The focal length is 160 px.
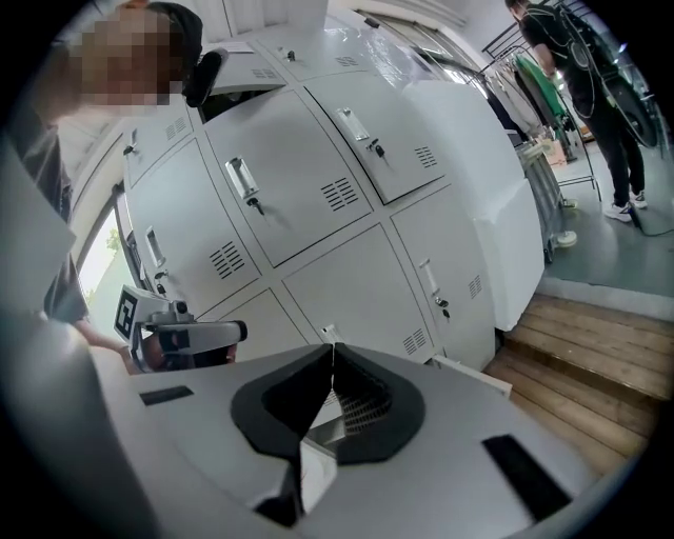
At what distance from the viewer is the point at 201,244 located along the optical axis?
294mm

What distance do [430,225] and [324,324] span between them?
0.38 metres

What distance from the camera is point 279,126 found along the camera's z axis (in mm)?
301

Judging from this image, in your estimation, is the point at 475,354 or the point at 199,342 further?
the point at 475,354

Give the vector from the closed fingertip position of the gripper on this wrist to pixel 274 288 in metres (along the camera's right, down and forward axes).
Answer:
(-0.132, -0.001, 0.228)

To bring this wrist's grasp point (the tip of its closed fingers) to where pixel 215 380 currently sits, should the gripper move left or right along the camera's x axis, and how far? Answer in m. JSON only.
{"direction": "left", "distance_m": 0.040}

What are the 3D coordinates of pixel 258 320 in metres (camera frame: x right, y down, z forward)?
(-0.182, 0.128, 0.333)

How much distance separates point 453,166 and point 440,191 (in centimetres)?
12.3

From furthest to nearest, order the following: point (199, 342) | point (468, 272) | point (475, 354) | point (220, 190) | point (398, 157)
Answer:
1. point (475, 354)
2. point (468, 272)
3. point (398, 157)
4. point (220, 190)
5. point (199, 342)

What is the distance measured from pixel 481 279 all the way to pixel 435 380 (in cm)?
62.2

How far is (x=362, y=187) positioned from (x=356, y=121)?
0.19 m

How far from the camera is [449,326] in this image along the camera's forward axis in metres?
0.44

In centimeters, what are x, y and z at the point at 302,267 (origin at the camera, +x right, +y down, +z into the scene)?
(-7.6, 0.6, 34.2)

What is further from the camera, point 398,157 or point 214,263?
point 398,157

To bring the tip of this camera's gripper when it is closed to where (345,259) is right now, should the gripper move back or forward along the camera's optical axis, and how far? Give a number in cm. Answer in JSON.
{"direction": "forward", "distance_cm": 25.2}

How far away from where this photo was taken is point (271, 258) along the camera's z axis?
0.33m

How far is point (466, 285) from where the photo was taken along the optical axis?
437 mm

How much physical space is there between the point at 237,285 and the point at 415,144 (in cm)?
59.7

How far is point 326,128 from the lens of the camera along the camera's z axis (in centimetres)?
32.2

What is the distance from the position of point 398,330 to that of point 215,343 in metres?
0.41

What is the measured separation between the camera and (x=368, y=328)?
0.38 m

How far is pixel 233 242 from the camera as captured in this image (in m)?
0.31

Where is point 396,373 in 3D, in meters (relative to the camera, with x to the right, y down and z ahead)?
(0.027, 0.050, 0.063)

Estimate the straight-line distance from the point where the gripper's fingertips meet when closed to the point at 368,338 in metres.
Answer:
0.32

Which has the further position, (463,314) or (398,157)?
(463,314)

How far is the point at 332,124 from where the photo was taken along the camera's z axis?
1.060 ft

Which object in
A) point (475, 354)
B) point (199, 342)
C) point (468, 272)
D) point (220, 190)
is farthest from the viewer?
point (475, 354)
